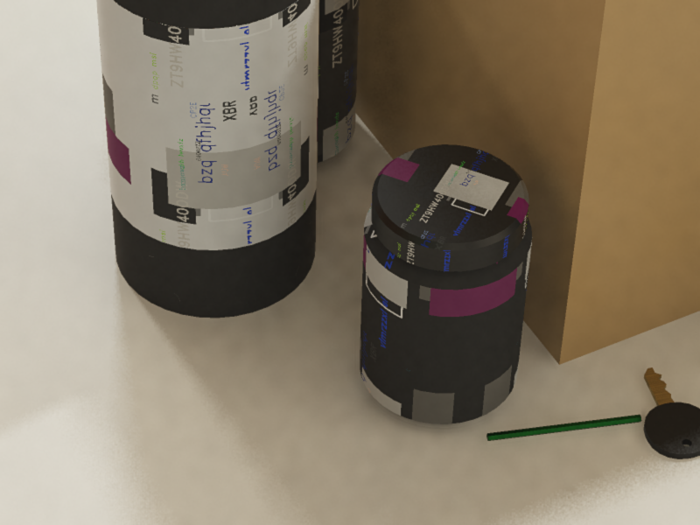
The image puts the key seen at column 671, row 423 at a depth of 888 millimetres.
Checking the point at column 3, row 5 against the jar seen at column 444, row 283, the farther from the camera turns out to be the point at column 3, row 5.
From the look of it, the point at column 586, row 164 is 837 millimetres from the camera.
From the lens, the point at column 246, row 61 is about 837 millimetres away.
